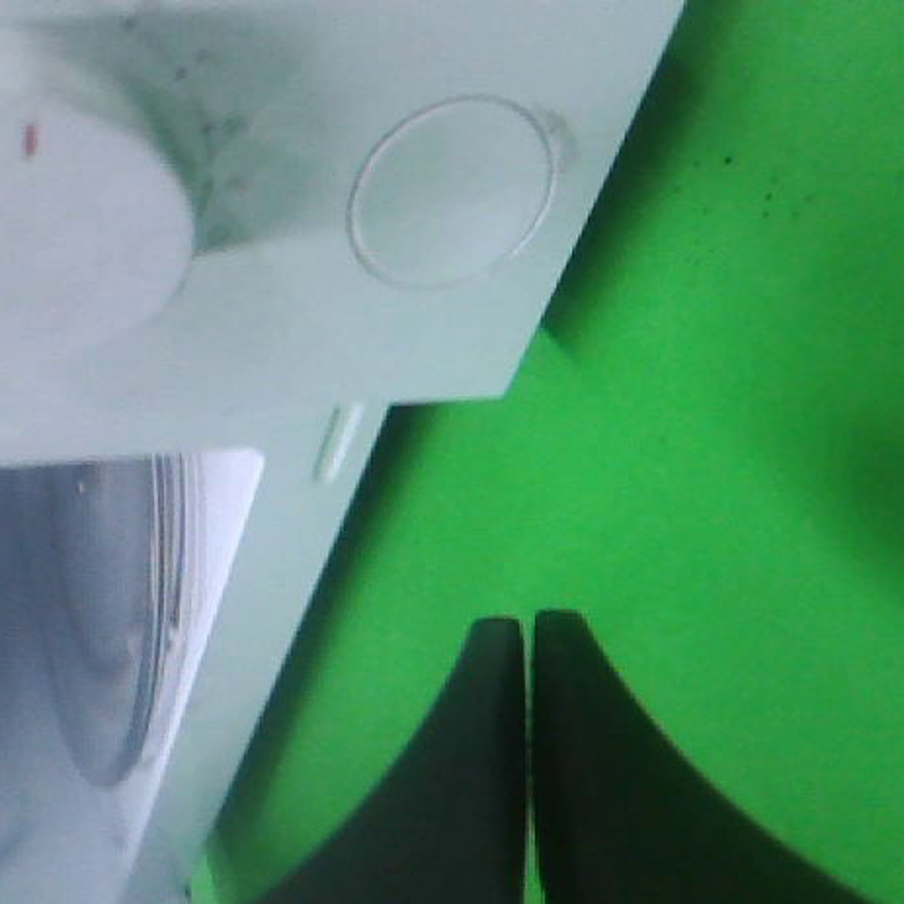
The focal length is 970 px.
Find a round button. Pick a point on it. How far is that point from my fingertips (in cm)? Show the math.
Where the fingertips would meet: pixel (506, 686), depth ≈ 12.0 cm
Round button: pixel (453, 194), depth ≈ 13.6 cm
Forward = object depth - fingertip depth = 13.6 - 12.0 = 1.6 cm
Right of the fingertips ≈ -0.7 cm
Down from the fingertips ≈ -6.5 cm
Straight-line distance = √(forward² + right² + down²) = √(1.6² + (-0.7)² + (-6.5)²) = 6.7 cm
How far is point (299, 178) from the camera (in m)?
0.126
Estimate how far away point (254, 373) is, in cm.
14.8
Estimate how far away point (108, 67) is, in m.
0.108
